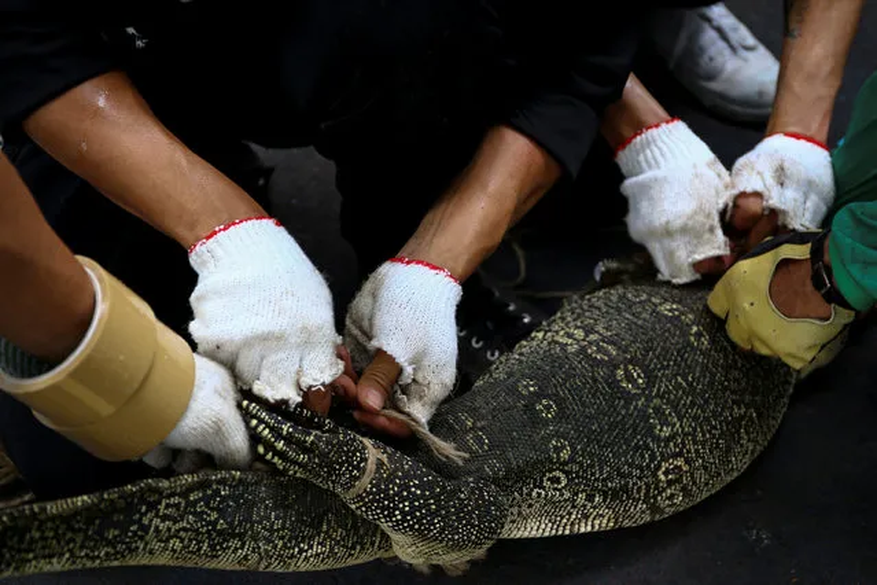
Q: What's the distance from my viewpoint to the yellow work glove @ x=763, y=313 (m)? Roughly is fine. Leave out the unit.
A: 1.07
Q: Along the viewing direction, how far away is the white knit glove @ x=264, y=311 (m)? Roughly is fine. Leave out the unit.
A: 0.95
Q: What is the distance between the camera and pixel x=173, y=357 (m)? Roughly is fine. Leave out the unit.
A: 0.87
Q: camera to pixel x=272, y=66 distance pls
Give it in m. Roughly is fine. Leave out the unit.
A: 1.08
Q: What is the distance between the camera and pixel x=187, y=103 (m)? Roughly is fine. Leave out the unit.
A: 1.13
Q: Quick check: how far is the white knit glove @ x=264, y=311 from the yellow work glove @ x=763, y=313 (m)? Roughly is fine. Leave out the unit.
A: 0.43
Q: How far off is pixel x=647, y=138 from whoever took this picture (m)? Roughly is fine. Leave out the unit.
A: 1.19
